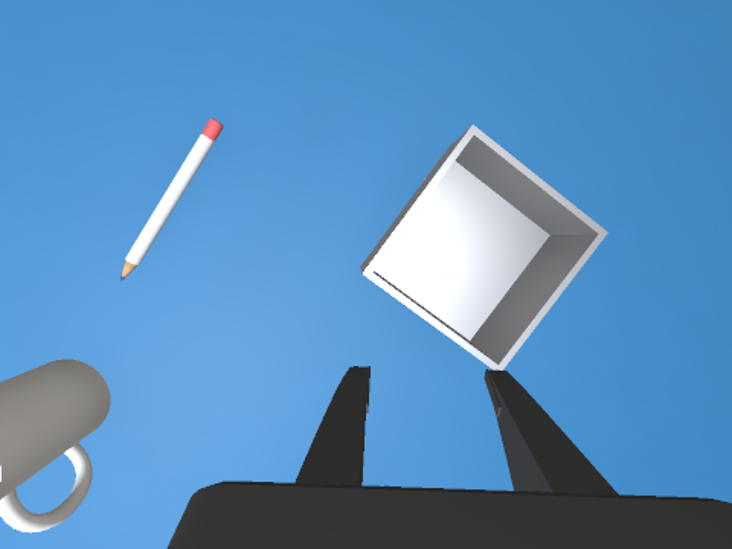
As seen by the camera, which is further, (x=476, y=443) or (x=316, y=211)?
(x=476, y=443)

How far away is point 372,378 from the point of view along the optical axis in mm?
328

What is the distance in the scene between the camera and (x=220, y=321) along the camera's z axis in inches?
12.57

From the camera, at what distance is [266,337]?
0.322 meters

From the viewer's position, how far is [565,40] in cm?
31.0

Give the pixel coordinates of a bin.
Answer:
(482,249)

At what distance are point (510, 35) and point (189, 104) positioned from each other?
0.254 meters

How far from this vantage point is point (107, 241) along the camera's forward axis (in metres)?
0.311

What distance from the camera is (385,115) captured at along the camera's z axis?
0.310 meters

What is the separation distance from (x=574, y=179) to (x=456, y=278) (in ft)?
0.410

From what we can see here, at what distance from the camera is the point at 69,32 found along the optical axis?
0.975ft

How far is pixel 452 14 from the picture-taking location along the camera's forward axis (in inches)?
12.04

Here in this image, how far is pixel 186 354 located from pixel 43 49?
25.2 centimetres

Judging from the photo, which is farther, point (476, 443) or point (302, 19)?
point (476, 443)

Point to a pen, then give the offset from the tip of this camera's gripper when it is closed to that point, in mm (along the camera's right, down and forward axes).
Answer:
[171,195], offset (-171, -99, 139)

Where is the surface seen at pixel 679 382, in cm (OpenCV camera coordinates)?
(27.0, 9.3, 33.8)

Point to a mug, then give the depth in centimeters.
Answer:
(17, 436), 23.5 centimeters

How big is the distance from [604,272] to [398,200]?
18.2 centimetres

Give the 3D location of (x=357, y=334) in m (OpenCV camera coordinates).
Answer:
(-0.007, 0.050, 0.324)
